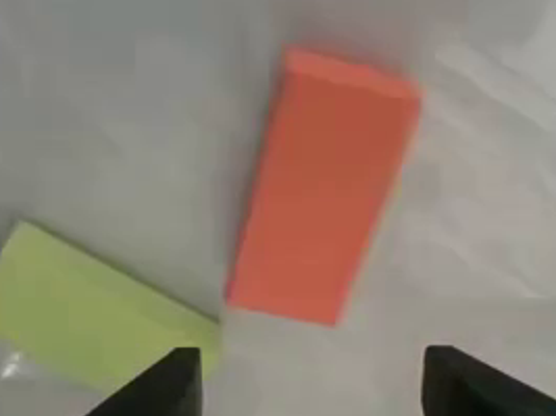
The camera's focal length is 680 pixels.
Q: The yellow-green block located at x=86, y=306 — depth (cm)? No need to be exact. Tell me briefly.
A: 17 centimetres from the camera.
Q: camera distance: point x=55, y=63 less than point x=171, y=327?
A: Yes.
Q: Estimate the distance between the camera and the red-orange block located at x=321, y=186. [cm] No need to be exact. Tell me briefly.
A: Depth: 15 centimetres.
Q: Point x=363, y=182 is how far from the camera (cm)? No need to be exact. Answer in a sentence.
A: The camera is 15 centimetres from point x=363, y=182.
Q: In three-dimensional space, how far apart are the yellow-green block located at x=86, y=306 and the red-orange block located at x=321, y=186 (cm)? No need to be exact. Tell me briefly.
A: 7 centimetres or so.
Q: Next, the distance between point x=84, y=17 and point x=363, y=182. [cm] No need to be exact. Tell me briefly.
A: Best guess: 7 centimetres.
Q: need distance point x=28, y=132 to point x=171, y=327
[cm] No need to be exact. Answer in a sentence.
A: I'd say 6 centimetres.
